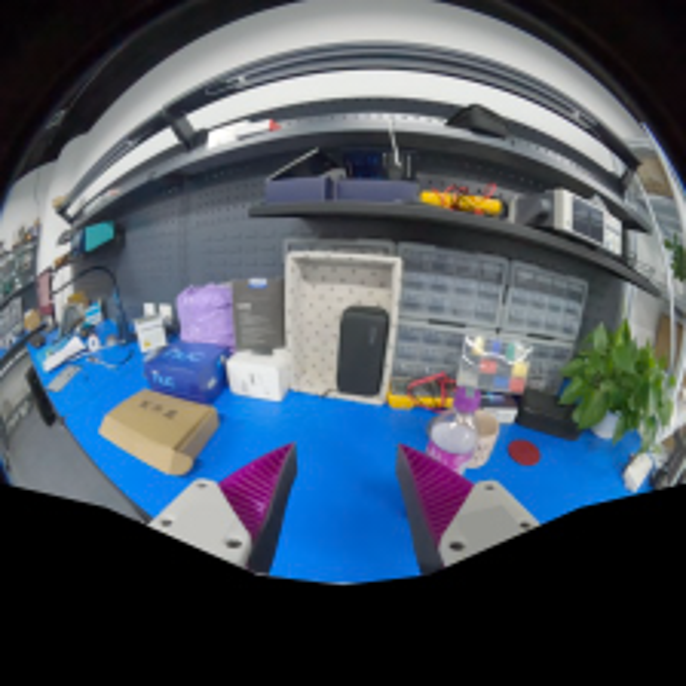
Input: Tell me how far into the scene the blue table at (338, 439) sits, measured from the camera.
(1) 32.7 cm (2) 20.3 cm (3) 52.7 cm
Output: (3)
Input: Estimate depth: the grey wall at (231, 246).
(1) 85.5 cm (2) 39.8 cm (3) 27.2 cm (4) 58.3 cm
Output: (1)
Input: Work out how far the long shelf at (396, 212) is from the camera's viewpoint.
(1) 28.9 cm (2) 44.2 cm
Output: (2)
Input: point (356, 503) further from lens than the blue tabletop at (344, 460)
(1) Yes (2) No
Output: (2)
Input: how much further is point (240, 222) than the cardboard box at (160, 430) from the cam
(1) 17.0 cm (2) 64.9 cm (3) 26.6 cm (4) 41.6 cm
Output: (4)
